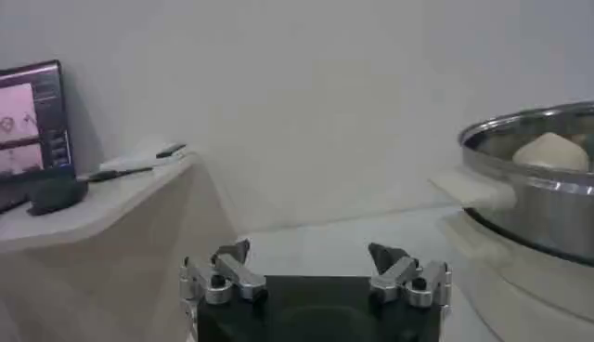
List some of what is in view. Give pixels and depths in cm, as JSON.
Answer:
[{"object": "monitor", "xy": [32, 121], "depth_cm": 64.0}]

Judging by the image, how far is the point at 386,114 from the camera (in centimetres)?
62.6

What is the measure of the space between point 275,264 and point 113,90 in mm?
508

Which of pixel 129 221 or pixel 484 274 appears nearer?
pixel 484 274

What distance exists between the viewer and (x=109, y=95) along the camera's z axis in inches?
26.20

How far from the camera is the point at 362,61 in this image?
0.60 metres

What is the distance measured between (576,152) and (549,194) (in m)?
0.18

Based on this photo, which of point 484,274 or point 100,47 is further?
point 100,47

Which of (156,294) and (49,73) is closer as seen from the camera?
(49,73)

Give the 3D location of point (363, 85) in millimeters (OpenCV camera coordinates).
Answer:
(137, -172, 615)

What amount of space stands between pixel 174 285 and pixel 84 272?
0.792ft

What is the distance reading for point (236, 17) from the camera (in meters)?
0.60

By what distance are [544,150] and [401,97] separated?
0.954 ft

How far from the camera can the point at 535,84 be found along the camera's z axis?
570 millimetres

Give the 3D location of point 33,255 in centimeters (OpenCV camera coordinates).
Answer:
(-67.9, 21.7, 79.0)

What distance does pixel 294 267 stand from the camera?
0.56 metres

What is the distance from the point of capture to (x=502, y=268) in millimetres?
303

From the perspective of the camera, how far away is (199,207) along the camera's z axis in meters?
0.72
